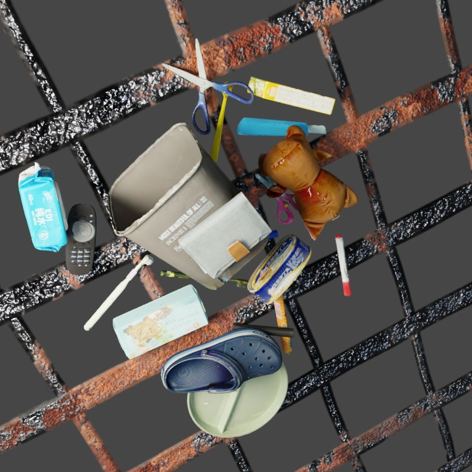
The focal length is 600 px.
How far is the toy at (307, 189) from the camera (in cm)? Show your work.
Edges: (271, 148), (338, 216)
True size across the line of sight ~ 18.3 cm
Size in pixels = sqrt((338 - 271)**2 + (216 - 148)**2) = 95 px
Distance from the camera = focal length * true size / size in pixels = 600 * 18.3 / 95 = 115.6 cm
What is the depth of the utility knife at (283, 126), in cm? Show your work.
Edges: (237, 125), (326, 130)
True size across the line of sight ~ 17.0 cm
Size in pixels = sqrt((326 - 237)**2 + (130 - 125)**2) = 89 px
Distance from the camera = focal length * true size / size in pixels = 600 * 17.0 / 89 = 114.6 cm
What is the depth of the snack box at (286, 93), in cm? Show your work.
Edges: (248, 85), (333, 108)
True size across the line of sight ~ 16.1 cm
Size in pixels = sqrt((333 - 248)**2 + (108 - 85)**2) = 88 px
Distance from the camera = focal length * true size / size in pixels = 600 * 16.1 / 88 = 109.8 cm
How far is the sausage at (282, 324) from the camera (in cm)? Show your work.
Edges: (277, 298), (288, 354)
True size across the line of sight ~ 12.1 cm
Size in pixels = sqrt((288 - 277)**2 + (354 - 298)**2) = 57 px
Distance from the camera = focal length * true size / size in pixels = 600 * 12.1 / 57 = 127.4 cm
